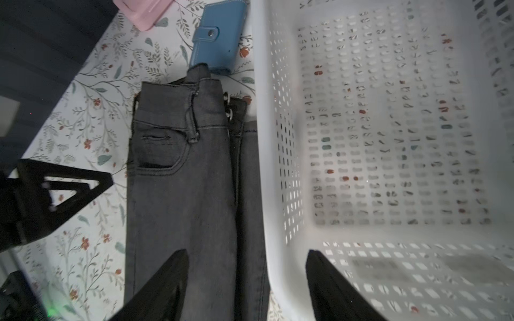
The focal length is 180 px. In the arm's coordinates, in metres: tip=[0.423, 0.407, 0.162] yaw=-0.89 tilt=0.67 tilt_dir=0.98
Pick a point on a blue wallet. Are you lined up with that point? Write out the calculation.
Blue wallet: pixel (218, 31)
Going straight down, the gripper lands at: (264, 241)
Offset right in the picture ~ -0.078 m
Offset up in the picture ~ 0.253 m
Picture right, in the arm's axes = (cos(yaw), sin(yaw)) = (cos(-0.89), sin(-0.89)) = (0.629, -0.777)
Picture up, in the arm's axes = (-sin(yaw), cos(yaw)) = (0.777, 0.629)
Move = offset right * picture right + offset up * picture up = -0.078 * (0.629, -0.777) + 0.253 * (0.777, 0.629) = (0.148, 0.220) m
New position = tip + move = (0.423, 0.407) + (0.148, 0.220) = (0.571, 0.627) m
Length of the move = sqrt(0.148**2 + 0.220**2) = 0.265 m
Lined up (within 0.02 m)? 0.265 >= 0.02, so no
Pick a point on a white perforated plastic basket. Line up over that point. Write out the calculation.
White perforated plastic basket: pixel (384, 80)
Going straight down, the gripper lands at: (264, 241)
Offset right in the picture ~ 0.136 m
Offset up in the picture ~ 0.160 m
Picture right, in the arm's axes = (cos(yaw), sin(yaw)) = (cos(-0.89), sin(-0.89)) = (0.629, -0.777)
Picture up, in the arm's axes = (-sin(yaw), cos(yaw)) = (0.777, 0.629)
Move = offset right * picture right + offset up * picture up = 0.136 * (0.629, -0.777) + 0.160 * (0.777, 0.629) = (0.210, -0.005) m
New position = tip + move = (0.423, 0.407) + (0.210, -0.005) = (0.633, 0.402) m
Length of the move = sqrt(0.210**2 + (-0.005)**2) = 0.210 m
Already lined up (within 0.02 m)? 0.210 >= 0.02, so no
